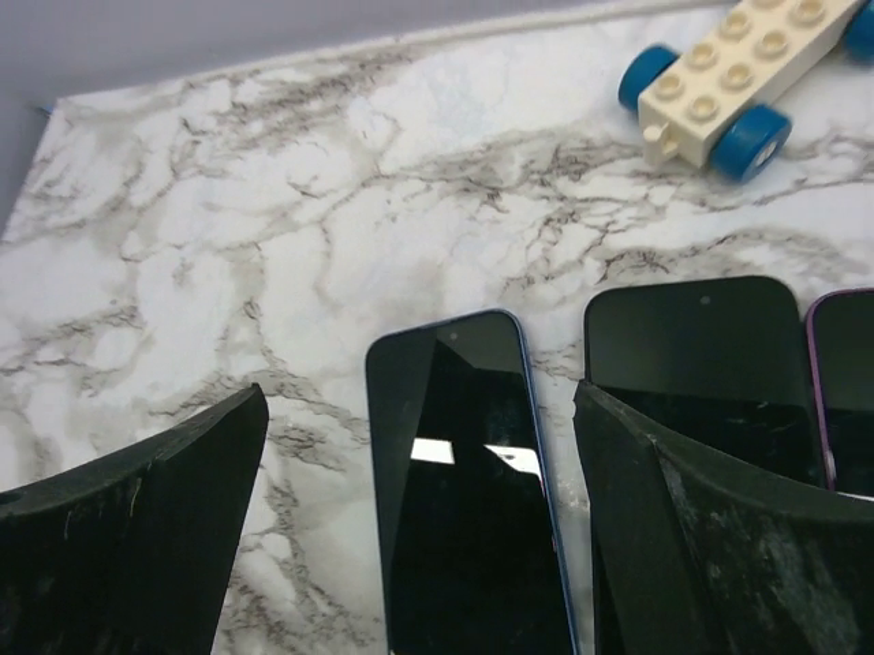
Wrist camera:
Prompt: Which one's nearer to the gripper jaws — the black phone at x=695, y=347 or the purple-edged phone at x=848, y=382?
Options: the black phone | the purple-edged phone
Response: the black phone

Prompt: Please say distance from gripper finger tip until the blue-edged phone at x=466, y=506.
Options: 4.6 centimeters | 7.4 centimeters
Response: 7.4 centimeters

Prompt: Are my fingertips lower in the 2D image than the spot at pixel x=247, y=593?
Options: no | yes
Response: no

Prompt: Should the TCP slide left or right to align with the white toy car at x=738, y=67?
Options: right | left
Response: right

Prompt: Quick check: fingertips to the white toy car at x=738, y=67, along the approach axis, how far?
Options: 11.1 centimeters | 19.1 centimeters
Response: 11.1 centimeters

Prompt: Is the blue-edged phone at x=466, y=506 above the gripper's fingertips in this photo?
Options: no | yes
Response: no

